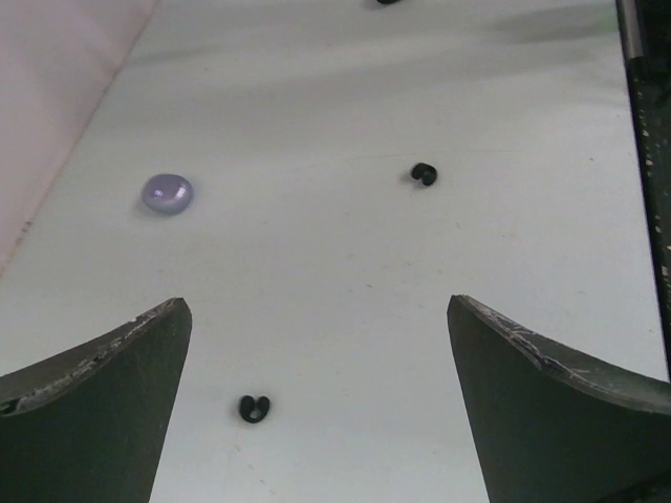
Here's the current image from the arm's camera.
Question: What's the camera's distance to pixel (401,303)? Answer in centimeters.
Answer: 39.0 centimeters

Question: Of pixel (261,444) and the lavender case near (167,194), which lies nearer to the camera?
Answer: pixel (261,444)

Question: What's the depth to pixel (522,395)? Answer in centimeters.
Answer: 9.5 centimeters

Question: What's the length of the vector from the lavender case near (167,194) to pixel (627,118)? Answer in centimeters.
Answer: 47.3 centimeters

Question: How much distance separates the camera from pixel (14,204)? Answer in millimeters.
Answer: 597 millimeters

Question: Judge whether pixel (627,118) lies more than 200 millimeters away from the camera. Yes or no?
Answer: yes

